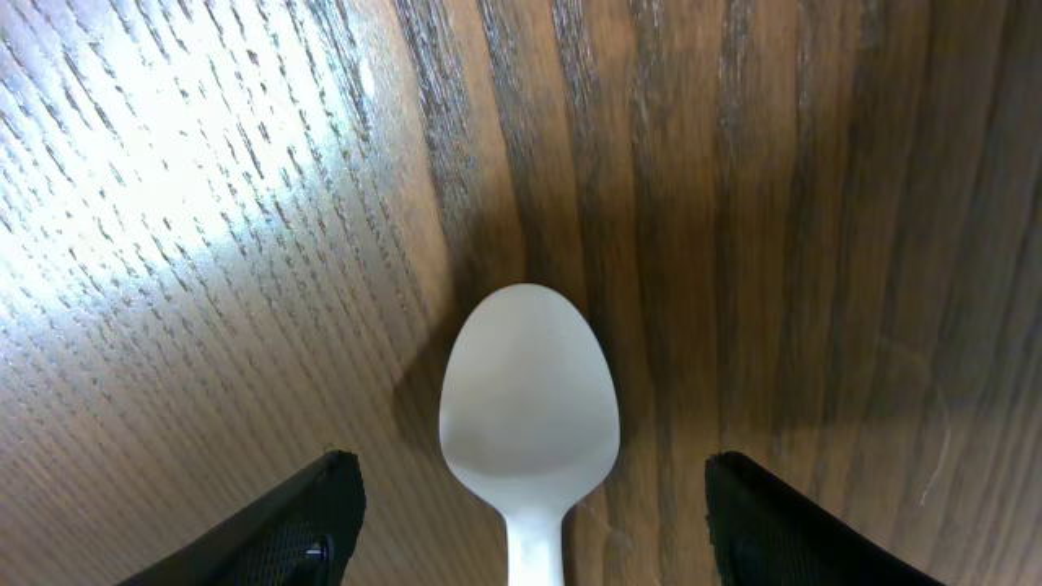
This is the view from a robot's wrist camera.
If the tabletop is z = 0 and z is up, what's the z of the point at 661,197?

Its height is 0.000 meters.

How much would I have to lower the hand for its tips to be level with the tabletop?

I'd estimate 0.016 meters.

